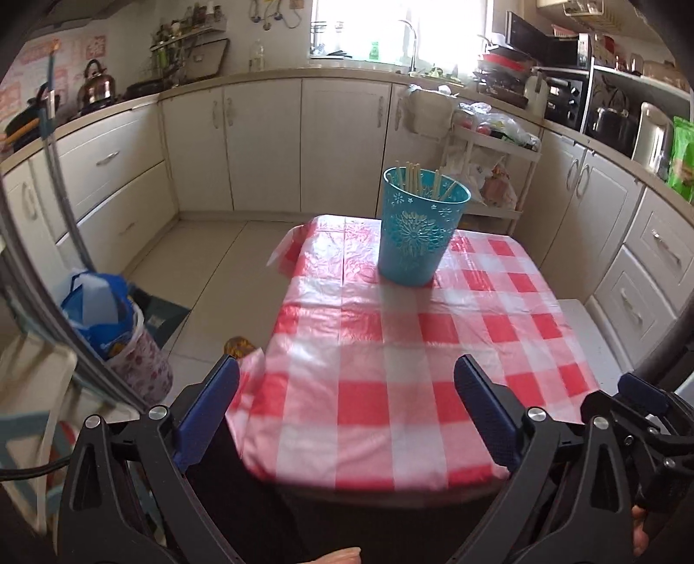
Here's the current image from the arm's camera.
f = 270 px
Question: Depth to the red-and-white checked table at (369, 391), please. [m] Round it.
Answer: 0.28

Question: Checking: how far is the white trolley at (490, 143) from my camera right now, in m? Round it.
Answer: 0.75

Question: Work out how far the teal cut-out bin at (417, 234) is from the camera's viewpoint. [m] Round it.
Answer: 0.35

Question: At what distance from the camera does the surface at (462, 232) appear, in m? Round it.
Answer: 0.57

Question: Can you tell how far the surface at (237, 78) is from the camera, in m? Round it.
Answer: 0.84

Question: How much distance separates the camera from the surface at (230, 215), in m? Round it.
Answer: 1.33

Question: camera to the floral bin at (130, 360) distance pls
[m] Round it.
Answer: 0.47

